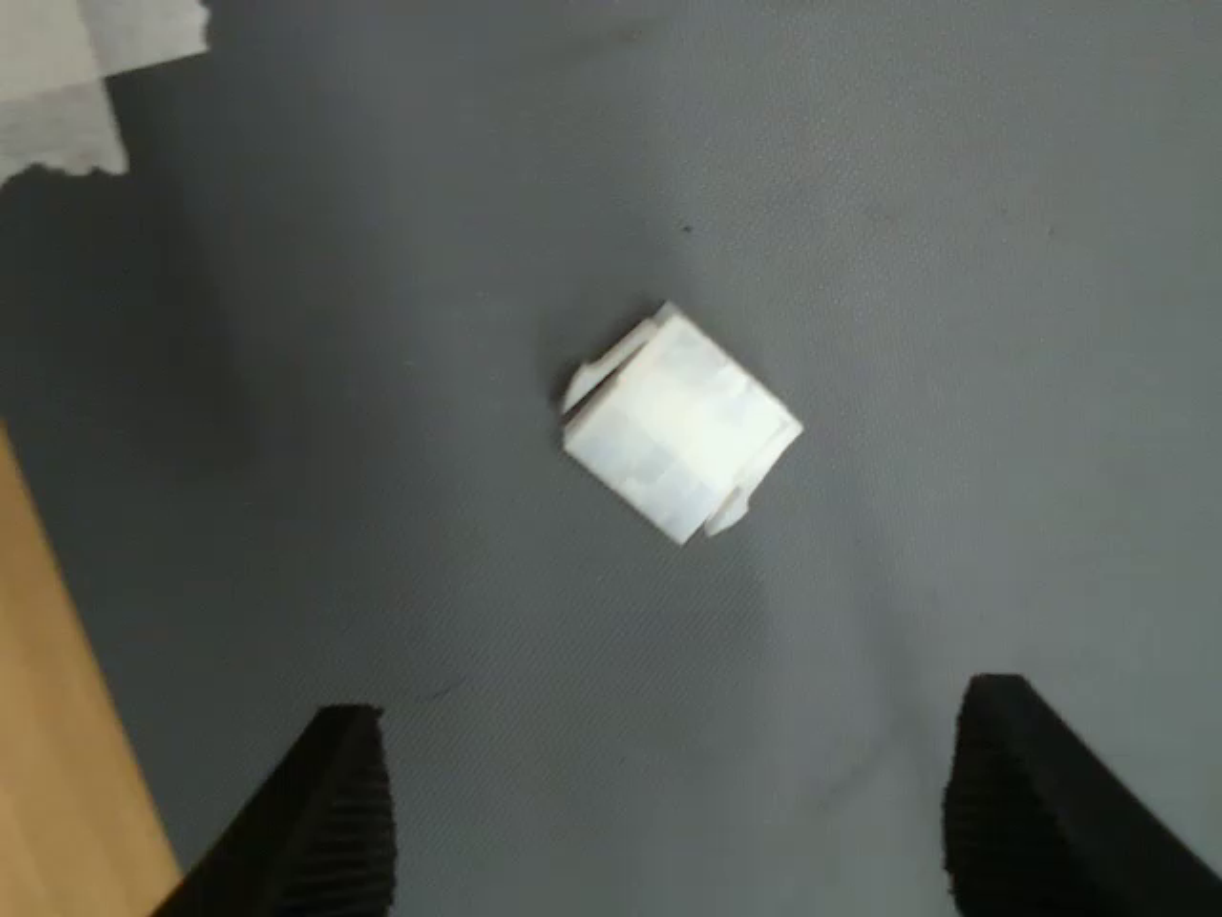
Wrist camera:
Check whether the white terminal measures more than 2 inches from side to side.
a) No b) Yes
Answer: a) No
I want to know how far the white terminal is from the camera.
a) 6.3 inches b) 10.6 inches
Answer: a) 6.3 inches
